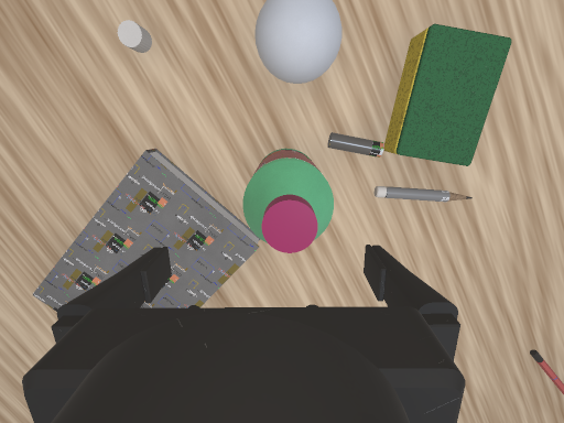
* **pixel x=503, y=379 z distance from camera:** 365 mm
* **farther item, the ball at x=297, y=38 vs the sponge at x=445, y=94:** The sponge
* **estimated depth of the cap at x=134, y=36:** 244 mm
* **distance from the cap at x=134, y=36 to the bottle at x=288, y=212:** 208 mm
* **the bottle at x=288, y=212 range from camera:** 157 mm
